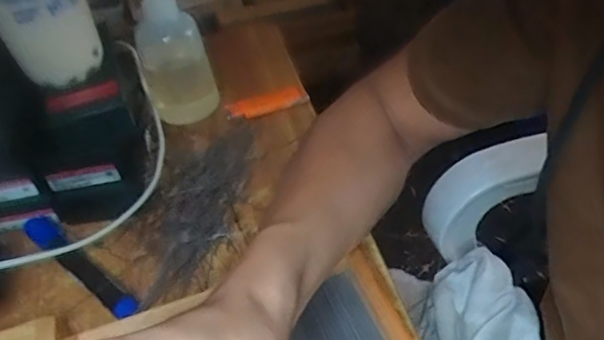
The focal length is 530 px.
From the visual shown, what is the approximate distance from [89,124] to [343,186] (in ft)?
0.656

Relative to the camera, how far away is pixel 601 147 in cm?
26.6

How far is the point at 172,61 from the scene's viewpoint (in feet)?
1.588

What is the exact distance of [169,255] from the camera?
0.389m

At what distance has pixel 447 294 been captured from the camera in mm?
488

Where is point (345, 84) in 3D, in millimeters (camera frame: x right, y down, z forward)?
(148, -292, 1790)

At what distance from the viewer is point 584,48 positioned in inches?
10.23

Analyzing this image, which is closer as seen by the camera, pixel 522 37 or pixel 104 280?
pixel 522 37

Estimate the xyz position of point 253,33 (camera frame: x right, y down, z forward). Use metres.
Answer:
(-0.055, -0.157, 0.603)

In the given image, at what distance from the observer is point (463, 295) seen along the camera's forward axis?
0.482m

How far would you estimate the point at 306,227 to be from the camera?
289mm

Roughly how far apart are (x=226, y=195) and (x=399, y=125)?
15.3 cm

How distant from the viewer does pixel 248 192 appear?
1.426 ft

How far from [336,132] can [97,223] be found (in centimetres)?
20.6

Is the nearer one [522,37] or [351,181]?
[522,37]

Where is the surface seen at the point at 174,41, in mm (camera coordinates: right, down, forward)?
(-112, -113, 465)

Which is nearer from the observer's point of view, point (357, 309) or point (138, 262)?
point (357, 309)

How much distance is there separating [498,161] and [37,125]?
451 mm

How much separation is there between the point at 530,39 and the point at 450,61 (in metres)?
0.059

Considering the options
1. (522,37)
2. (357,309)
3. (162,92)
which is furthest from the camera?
(162,92)

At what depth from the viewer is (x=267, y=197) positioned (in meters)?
0.427

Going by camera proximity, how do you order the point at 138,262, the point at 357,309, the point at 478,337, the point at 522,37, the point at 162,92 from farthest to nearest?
the point at 162,92 > the point at 478,337 > the point at 138,262 > the point at 357,309 > the point at 522,37

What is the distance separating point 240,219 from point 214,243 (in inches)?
1.18
